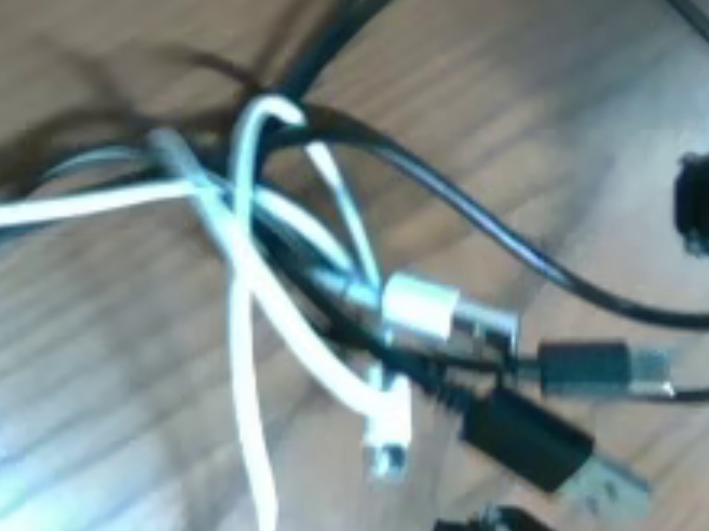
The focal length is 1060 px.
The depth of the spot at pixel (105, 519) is 21.2 centimetres.
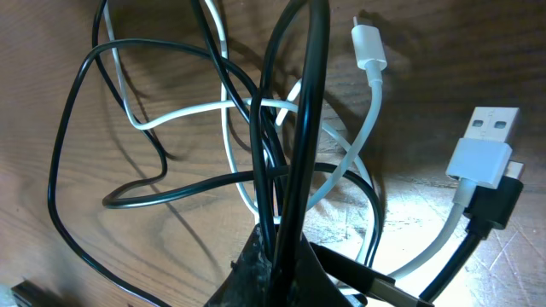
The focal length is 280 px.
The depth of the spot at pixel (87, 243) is 30.0 centimetres.
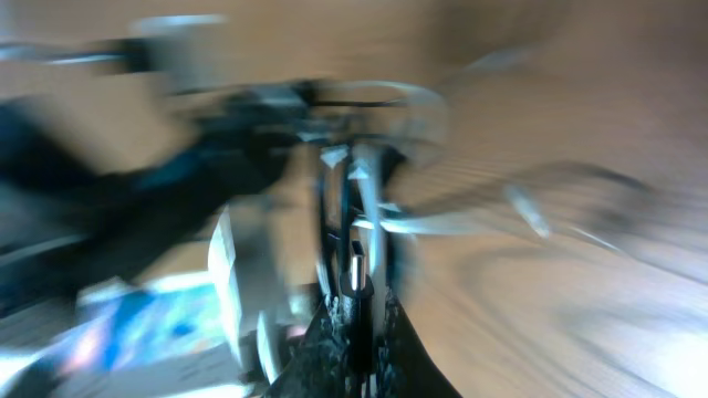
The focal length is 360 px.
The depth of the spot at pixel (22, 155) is 15.5 centimetres.
